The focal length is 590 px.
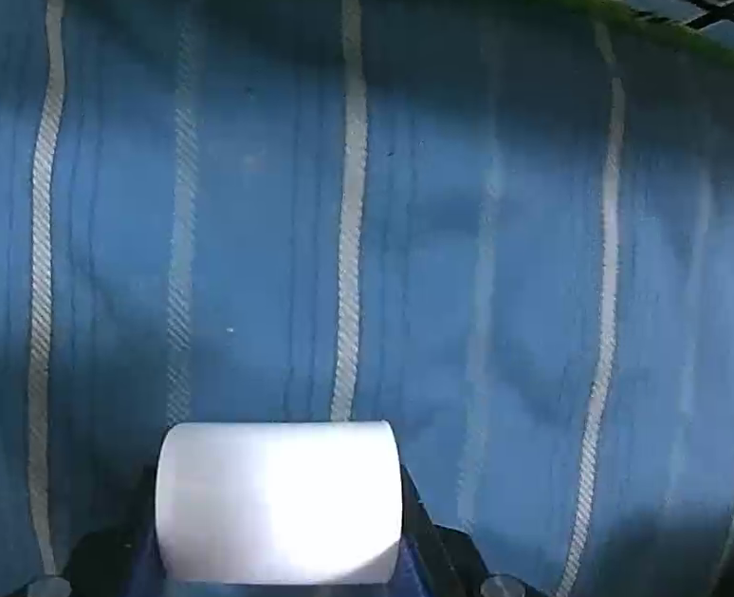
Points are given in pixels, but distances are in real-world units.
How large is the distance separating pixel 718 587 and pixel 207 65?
0.207 meters

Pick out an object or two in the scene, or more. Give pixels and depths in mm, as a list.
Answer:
- white cylinder [277,500]: 94 mm
- blue striped cloth [266,215]: 113 mm

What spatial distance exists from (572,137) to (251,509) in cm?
10.5

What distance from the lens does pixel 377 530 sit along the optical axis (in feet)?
0.310

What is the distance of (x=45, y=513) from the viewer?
0.344 feet

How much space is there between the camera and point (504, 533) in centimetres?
12.8

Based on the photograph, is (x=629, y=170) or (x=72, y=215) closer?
(x=72, y=215)

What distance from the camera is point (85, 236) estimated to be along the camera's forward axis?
0.105 m

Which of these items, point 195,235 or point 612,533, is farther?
point 612,533

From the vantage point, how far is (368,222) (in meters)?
0.117

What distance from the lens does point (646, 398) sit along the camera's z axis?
135 mm

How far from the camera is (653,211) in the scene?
133mm

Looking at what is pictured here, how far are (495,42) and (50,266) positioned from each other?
0.106m

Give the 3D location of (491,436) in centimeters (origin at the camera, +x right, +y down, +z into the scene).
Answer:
(2.8, 3.0, 12.6)

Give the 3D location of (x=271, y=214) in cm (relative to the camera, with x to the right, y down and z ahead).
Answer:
(-1.8, -1.7, 11.3)

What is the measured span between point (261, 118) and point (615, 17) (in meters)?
0.090

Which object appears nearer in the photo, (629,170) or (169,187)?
(169,187)

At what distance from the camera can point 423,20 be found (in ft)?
0.379
